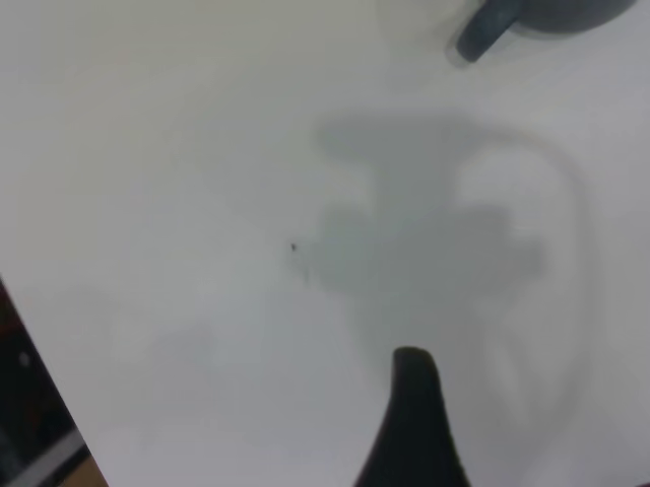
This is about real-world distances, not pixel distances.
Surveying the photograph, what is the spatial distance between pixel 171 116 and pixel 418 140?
16.8 centimetres

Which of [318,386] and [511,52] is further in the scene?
[318,386]

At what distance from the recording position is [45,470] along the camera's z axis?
153.6 cm

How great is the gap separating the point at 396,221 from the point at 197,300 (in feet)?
0.501

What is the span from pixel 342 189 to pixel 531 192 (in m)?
0.119

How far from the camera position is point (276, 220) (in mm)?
422

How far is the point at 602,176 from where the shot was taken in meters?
0.380

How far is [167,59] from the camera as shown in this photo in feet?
1.374

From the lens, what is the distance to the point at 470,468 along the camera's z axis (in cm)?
42.7

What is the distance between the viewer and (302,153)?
41.2cm

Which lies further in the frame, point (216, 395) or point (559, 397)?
point (216, 395)

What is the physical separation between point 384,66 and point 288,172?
92 millimetres

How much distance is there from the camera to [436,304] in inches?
16.21

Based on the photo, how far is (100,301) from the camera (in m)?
0.458

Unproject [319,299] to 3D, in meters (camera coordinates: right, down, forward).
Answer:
(-0.009, 0.034, 0.426)

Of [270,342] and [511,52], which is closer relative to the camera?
[511,52]

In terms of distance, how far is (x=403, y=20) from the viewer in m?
0.387

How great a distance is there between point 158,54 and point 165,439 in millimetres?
278

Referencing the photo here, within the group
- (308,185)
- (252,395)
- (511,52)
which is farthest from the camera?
(252,395)

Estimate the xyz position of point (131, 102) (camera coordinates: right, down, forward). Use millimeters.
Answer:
(-137, -101, 428)

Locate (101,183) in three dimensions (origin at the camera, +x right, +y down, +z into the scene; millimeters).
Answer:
(-163, -48, 442)

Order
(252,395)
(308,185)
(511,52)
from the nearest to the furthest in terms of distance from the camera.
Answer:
(511,52)
(308,185)
(252,395)
